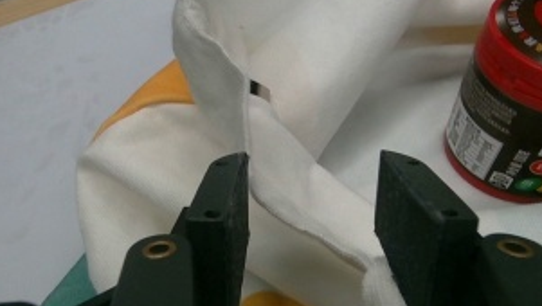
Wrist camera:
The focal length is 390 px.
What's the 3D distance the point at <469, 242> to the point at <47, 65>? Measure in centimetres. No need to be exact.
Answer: 30 centimetres
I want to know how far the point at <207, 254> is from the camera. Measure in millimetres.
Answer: 73 millimetres
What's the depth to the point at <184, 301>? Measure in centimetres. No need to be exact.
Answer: 6 centimetres
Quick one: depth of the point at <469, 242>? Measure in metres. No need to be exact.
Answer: 0.07 metres
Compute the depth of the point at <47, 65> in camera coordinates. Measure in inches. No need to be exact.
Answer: 11 inches
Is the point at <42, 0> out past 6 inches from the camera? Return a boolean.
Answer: True
